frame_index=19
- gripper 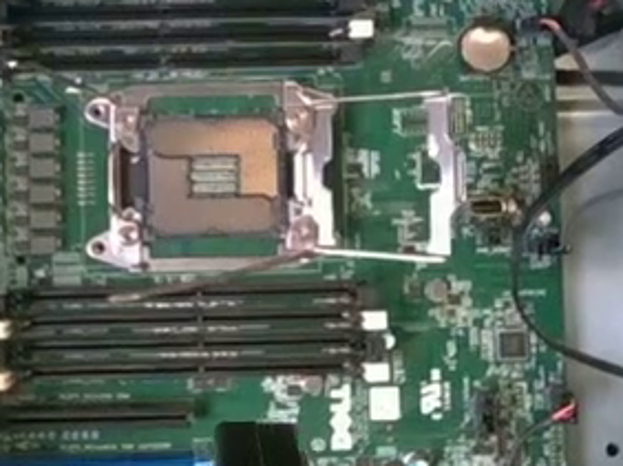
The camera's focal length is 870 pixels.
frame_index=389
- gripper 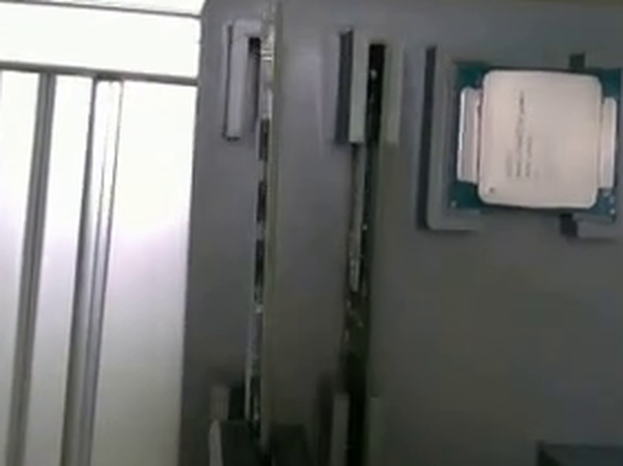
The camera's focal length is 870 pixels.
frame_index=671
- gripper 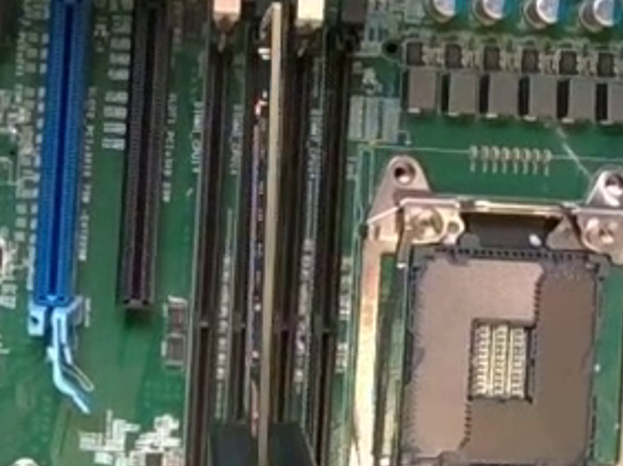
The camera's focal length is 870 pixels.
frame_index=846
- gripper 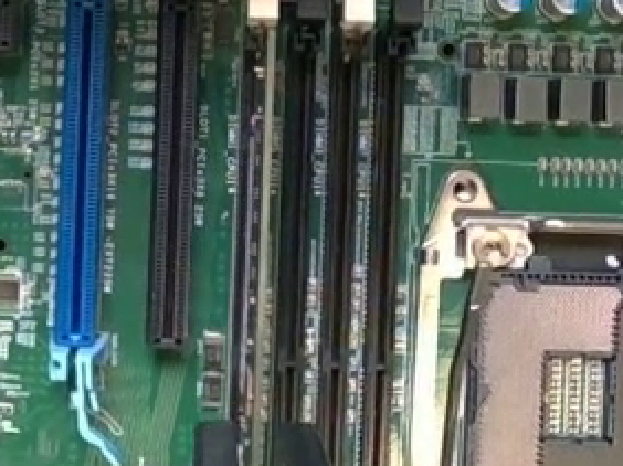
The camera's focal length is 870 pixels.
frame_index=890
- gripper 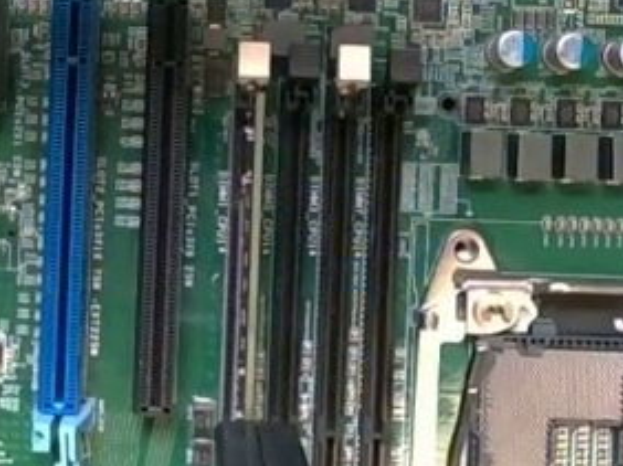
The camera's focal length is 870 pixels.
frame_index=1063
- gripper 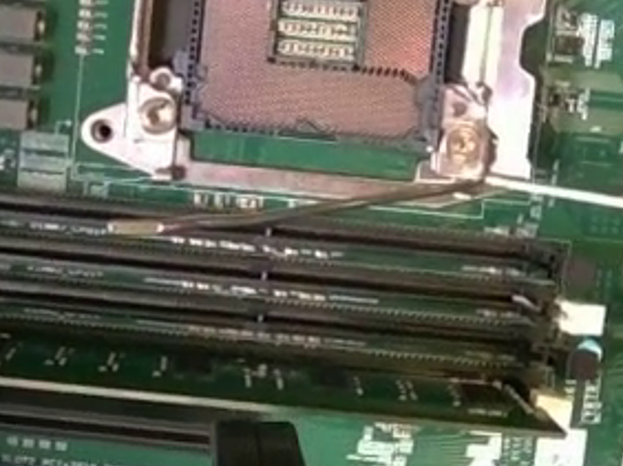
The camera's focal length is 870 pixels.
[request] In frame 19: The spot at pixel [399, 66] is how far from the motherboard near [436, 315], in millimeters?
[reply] 102 millimeters
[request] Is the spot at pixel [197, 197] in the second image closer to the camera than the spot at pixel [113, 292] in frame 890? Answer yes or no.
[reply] No
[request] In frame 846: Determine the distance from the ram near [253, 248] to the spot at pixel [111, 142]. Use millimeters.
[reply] 41 millimeters
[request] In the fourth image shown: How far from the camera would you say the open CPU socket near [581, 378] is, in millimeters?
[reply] 217 millimeters
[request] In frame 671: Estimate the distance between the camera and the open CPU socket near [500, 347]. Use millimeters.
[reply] 239 millimeters
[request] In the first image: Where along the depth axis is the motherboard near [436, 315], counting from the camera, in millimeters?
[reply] 372 millimeters
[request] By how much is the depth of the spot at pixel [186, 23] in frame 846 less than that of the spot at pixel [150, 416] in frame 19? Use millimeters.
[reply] 166 millimeters
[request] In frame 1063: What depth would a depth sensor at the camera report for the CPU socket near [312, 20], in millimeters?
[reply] 199 millimeters
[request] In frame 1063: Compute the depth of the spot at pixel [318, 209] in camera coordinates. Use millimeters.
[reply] 206 millimeters
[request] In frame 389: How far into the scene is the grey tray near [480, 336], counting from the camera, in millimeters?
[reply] 297 millimeters
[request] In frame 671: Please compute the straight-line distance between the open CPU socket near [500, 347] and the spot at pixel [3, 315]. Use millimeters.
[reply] 129 millimeters
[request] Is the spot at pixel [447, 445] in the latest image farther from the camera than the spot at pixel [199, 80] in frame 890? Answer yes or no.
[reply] Yes
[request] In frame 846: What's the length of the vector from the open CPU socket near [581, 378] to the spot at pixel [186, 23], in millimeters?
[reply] 123 millimeters
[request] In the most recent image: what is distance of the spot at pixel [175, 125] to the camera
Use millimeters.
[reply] 195 millimeters
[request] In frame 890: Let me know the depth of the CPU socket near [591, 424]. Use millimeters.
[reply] 209 millimeters
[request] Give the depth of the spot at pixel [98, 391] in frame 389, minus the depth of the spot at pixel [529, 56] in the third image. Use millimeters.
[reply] 55 millimeters
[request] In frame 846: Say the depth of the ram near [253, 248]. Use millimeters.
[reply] 203 millimeters
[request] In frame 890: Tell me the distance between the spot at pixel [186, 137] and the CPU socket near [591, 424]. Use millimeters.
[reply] 110 millimeters
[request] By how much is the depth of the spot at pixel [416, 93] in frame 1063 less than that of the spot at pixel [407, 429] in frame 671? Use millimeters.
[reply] 35 millimeters
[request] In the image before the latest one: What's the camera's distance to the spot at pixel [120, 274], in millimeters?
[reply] 193 millimeters
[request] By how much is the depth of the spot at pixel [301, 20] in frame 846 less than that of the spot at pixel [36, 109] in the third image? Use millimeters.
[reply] 32 millimeters
